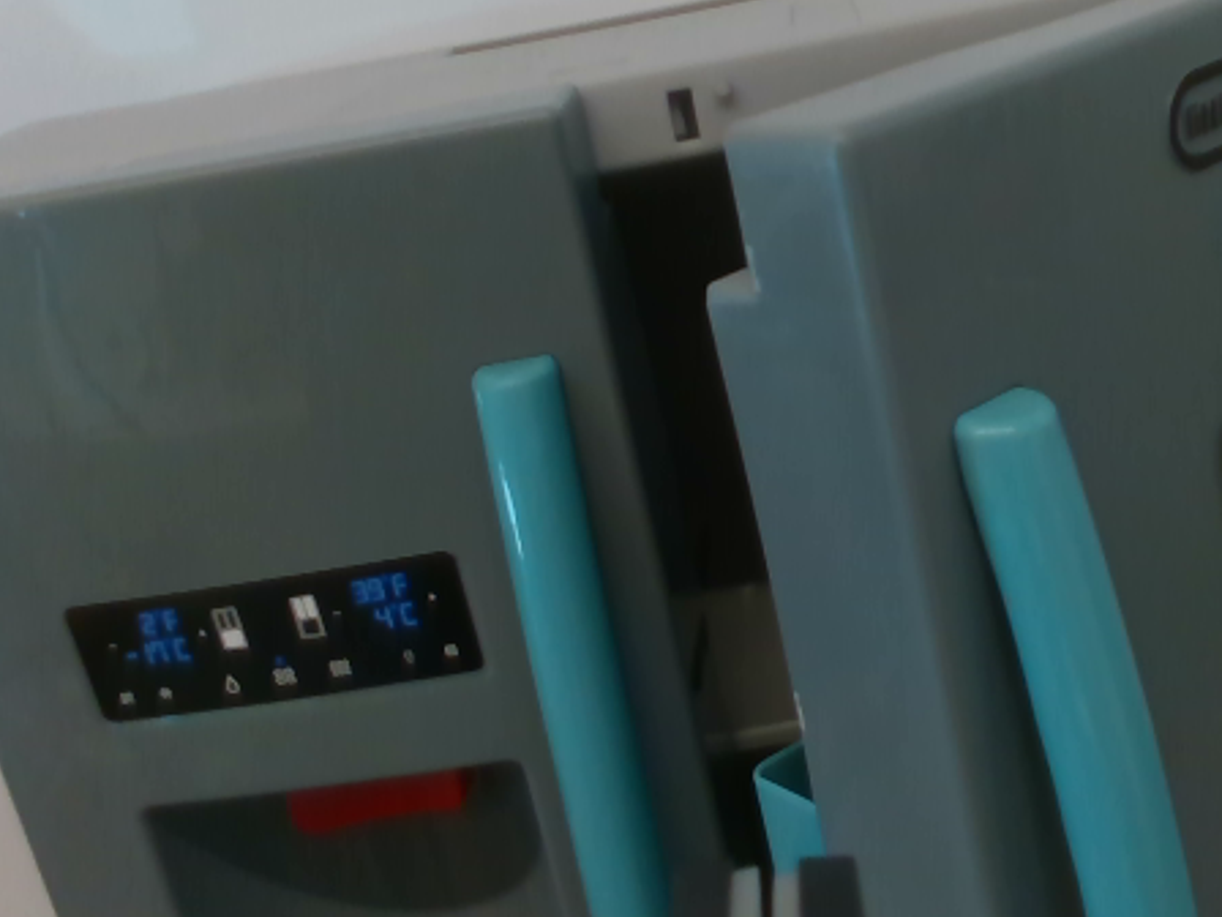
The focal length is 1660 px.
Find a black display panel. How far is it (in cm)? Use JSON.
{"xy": [274, 639], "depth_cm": 36.1}
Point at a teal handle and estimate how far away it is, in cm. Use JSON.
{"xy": [571, 661], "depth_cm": 34.4}
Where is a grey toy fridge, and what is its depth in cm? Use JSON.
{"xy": [214, 358], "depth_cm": 34.6}
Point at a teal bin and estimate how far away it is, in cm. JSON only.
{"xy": [786, 798], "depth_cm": 32.0}
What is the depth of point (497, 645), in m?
0.36
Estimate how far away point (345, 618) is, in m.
0.36
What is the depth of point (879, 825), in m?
0.30
